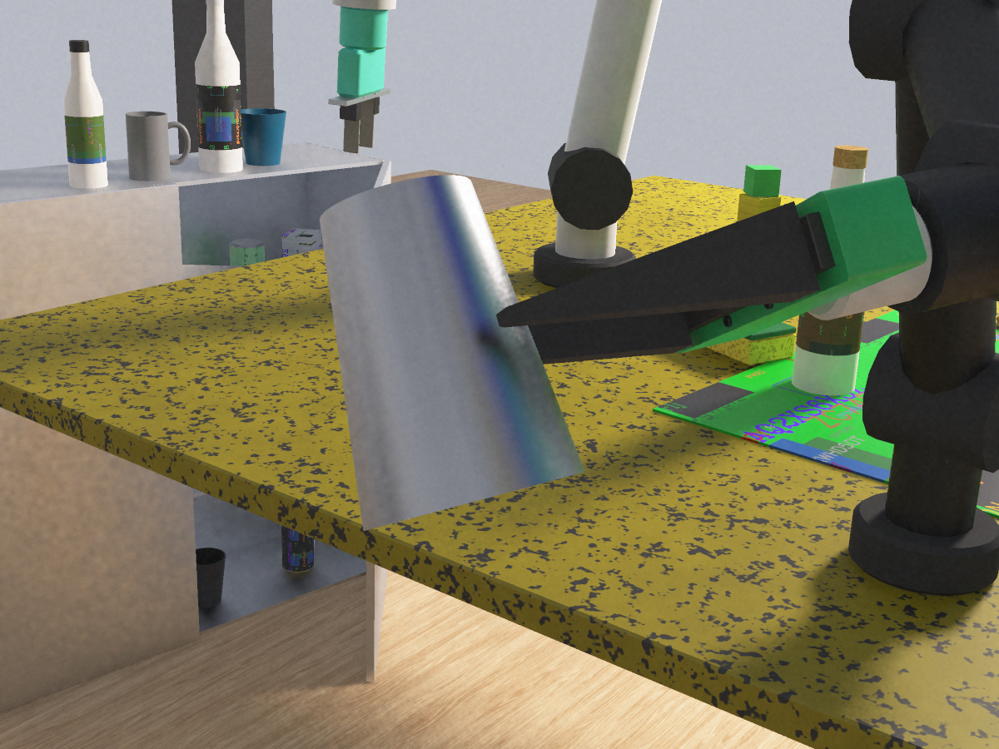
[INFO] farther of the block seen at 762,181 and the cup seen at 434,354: block
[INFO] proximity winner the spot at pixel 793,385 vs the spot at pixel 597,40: spot at pixel 793,385
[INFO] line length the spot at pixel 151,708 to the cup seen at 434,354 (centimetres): 195
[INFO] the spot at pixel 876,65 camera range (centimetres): 73
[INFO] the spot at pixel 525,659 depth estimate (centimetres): 240
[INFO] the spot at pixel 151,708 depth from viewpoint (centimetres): 221
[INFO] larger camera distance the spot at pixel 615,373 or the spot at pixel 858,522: spot at pixel 615,373
